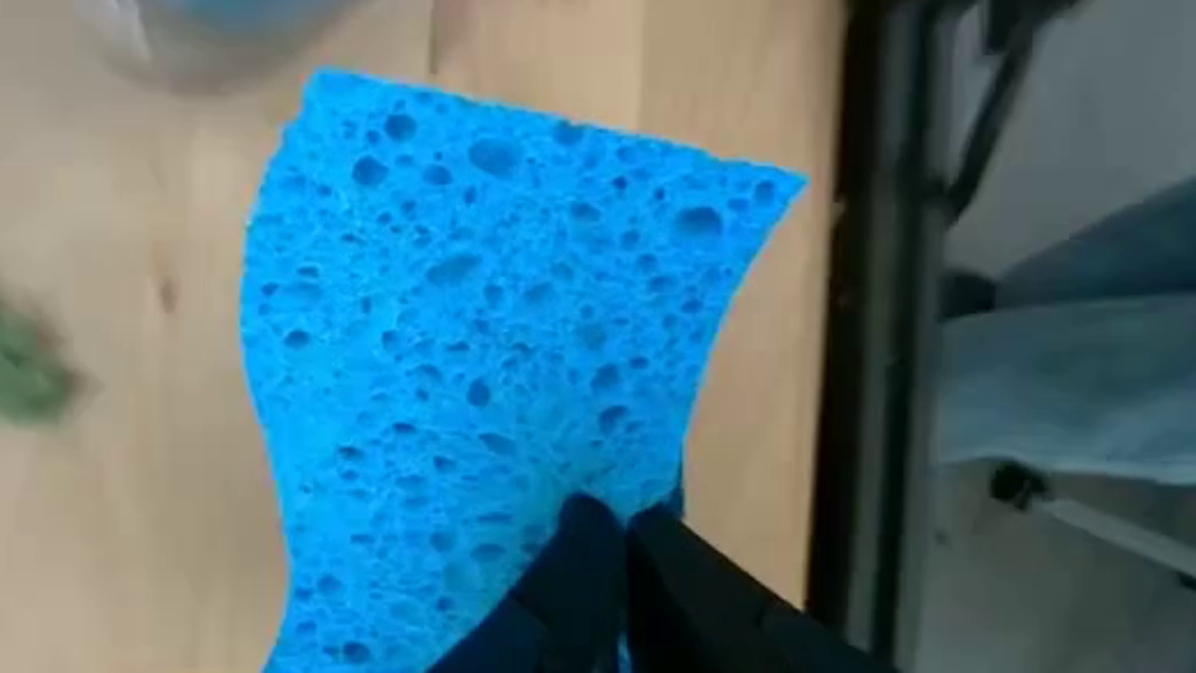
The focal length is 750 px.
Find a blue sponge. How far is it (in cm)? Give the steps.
Location: (498, 250)
Edges: (248, 361), (679, 458)
Apparent span = sqrt((679 - 248)**2 + (458 - 361)**2) = 442 px
Actual span ~ 6.6 cm
Distance from the camera = focal length * actual span / apparent span = 750 * 6.6 / 442 = 11.2 cm
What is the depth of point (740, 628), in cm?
6.7
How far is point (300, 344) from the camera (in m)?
0.112
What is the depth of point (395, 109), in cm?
10.6
